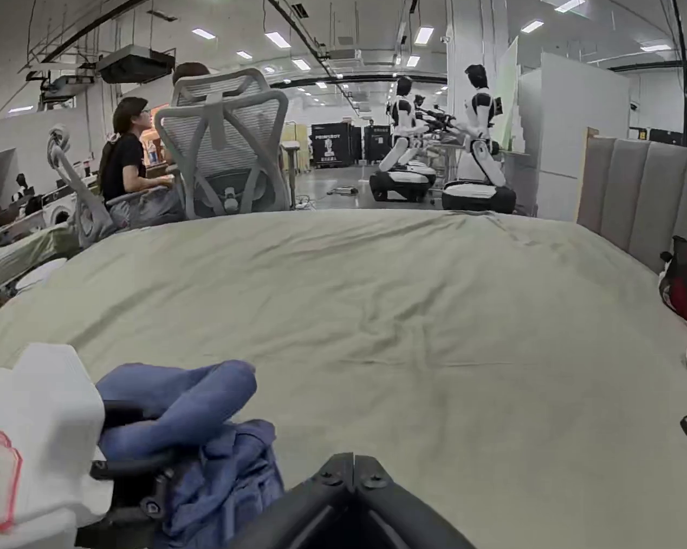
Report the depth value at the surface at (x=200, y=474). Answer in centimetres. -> 14.1 centimetres
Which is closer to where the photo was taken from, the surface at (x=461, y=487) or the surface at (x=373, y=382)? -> the surface at (x=461, y=487)
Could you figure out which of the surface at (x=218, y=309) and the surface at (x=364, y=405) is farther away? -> the surface at (x=218, y=309)
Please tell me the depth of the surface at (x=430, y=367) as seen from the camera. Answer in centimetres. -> 31.2 centimetres
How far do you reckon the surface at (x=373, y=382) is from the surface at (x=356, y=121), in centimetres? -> 718.0 centimetres
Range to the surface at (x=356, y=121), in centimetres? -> 650.7 centimetres
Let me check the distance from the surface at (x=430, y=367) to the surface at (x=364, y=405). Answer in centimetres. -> 9.0 centimetres
